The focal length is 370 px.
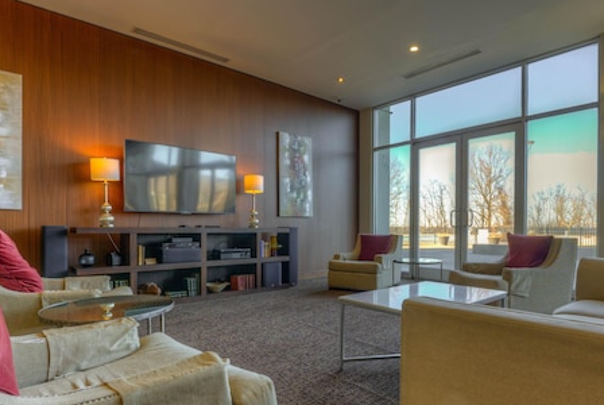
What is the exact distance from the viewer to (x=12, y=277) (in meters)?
2.26

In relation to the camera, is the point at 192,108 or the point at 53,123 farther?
the point at 192,108

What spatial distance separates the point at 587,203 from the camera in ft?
13.7

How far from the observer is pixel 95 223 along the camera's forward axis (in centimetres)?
429

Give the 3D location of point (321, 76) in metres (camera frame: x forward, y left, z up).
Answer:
(5.56, -0.31, 1.80)

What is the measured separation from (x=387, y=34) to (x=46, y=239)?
411cm

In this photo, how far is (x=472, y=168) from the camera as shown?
5389mm

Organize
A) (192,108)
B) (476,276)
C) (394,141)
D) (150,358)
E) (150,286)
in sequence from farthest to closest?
(394,141)
(192,108)
(150,286)
(476,276)
(150,358)

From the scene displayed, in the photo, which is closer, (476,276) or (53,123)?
(476,276)

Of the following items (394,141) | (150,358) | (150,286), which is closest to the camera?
(150,358)

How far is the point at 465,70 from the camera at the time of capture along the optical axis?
516 centimetres

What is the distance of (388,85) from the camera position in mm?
5799

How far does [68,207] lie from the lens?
416 centimetres

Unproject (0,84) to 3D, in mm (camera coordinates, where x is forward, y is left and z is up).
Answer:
(3897, 2843, 1098)

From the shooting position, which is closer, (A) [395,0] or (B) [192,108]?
(A) [395,0]

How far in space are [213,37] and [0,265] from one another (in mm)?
3255

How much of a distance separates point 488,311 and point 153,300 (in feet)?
6.45

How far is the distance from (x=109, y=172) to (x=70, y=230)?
27.2 inches

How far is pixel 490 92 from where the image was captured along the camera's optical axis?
525 cm

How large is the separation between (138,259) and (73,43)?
7.82ft

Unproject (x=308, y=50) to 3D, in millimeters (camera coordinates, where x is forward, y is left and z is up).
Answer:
(4758, -100, 1840)

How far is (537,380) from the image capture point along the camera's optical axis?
771 millimetres

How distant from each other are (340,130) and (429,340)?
601cm
